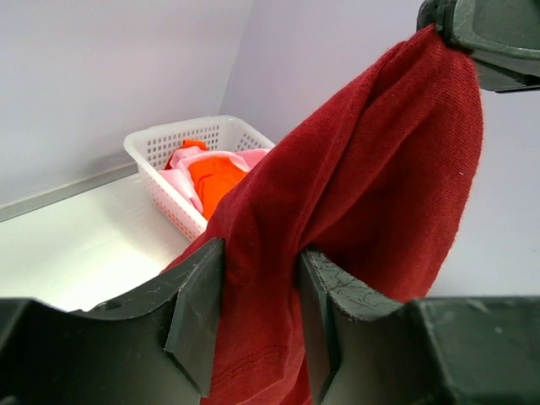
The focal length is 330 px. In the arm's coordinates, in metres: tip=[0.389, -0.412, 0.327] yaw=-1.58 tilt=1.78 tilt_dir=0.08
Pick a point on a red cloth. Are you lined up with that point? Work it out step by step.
Red cloth: at (366, 183)
Spot straight below the gripper: (259, 243)
Offset right in the image ≈ 0.020 m
Offset up in the image ≈ -0.016 m (measured in the arm's xy plane; from this camera angle, the point appears above the landing spot)
Image right, in the arm's axes = (cos(yaw), sin(yaw)) = (cos(-1.58), sin(-1.58)) = (-0.009, -1.000)
Image up, in the arm's axes = (-sin(yaw), cos(yaw)) = (1.000, -0.009)
Move = offset right × image right + offset up × image up = 0.020 × (-0.009, -1.000) + (-0.016) × (1.000, -0.009) = (-0.016, -0.020) m
Goal = tip + move = (0.389, -0.412) + (-0.016, -0.020) = (0.373, -0.432) m
Length of the move = √((-0.016)² + (-0.020)²) = 0.026 m
Lined up (within 0.02 m)? 0.026 ≥ 0.02, so no
